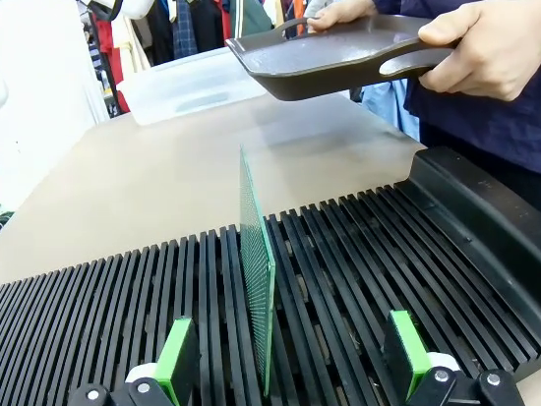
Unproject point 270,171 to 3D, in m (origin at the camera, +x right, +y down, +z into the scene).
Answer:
(-0.001, -0.035, 0.394)

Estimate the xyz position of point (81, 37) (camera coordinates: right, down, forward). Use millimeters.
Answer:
(-1150, -1010, 1785)

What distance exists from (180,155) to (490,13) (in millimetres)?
425

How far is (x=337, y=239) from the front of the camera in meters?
0.237

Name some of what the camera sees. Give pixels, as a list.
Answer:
- green PCB (256, 273)

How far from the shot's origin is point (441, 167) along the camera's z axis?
23.7 centimetres

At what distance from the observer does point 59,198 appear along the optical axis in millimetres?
476

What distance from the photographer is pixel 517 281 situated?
163 millimetres

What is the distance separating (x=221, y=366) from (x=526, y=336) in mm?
155

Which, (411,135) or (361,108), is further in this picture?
(411,135)

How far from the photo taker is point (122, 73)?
1787 mm

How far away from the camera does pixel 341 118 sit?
0.512 meters

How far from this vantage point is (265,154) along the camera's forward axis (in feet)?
1.439

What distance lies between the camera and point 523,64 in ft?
0.711

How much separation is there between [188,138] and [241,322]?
436 millimetres

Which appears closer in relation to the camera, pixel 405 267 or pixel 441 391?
pixel 441 391

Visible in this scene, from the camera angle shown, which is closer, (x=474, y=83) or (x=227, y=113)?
(x=474, y=83)

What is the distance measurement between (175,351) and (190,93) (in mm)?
647
